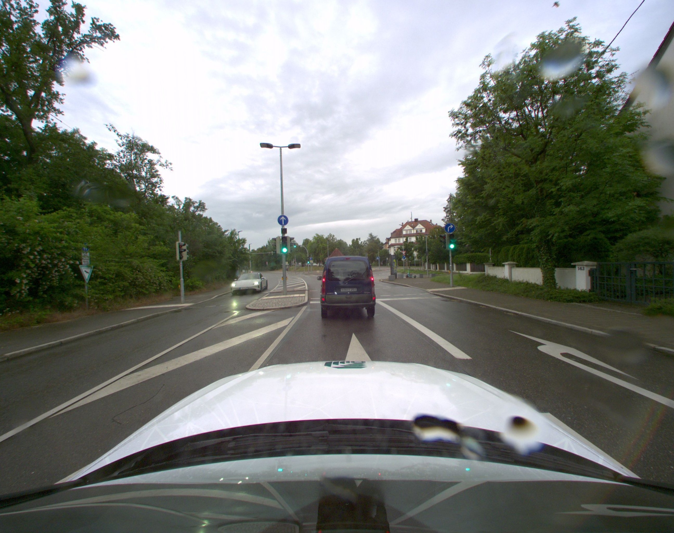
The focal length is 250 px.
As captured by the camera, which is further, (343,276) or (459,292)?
(459,292)

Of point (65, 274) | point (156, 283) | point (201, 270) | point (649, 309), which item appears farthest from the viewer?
point (201, 270)

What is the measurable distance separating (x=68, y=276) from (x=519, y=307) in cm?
1622

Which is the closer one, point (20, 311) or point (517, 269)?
point (20, 311)

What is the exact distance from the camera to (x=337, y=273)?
23.4 ft

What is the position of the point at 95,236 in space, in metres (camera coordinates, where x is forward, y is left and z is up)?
(10.42, 10.18, 1.14)

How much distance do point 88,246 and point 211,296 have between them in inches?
255

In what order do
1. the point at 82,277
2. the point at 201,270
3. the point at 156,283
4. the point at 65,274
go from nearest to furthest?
the point at 65,274 < the point at 82,277 < the point at 156,283 < the point at 201,270

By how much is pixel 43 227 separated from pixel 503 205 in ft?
62.3

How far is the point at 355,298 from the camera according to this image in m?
7.07

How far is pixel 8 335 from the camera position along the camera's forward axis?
25.8ft

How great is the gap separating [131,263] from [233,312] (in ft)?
28.8

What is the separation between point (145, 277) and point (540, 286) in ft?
63.9

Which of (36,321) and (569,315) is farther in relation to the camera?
(36,321)

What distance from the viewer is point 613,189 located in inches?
272

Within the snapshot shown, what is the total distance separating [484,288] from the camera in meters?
12.9

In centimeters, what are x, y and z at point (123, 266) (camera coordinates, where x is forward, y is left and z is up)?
(1327, 1150, -10)

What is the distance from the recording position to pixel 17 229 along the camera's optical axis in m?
8.51

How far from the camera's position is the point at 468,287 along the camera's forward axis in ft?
46.3

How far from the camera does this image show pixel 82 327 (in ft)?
25.7

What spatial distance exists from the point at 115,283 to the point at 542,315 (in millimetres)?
17151

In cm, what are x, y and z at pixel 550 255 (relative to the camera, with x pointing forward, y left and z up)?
(930, -769, 34)

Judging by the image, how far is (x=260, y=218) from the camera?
532 inches
